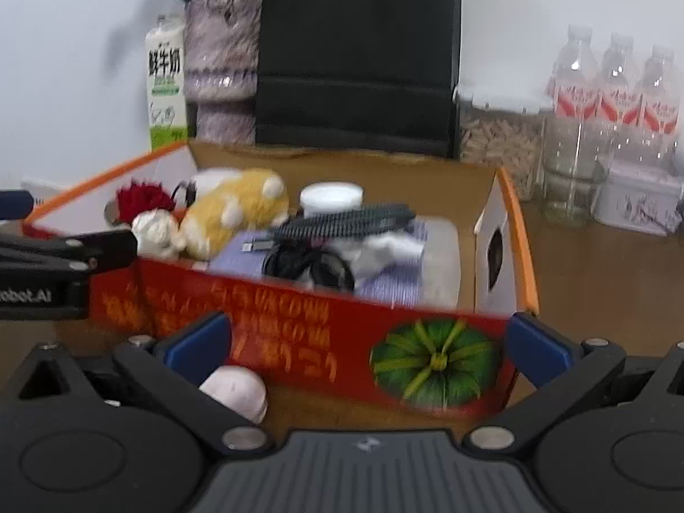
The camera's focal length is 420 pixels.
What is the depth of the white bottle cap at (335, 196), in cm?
27.6
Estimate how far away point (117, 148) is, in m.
0.803
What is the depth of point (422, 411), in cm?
19.5
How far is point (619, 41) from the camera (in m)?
0.452
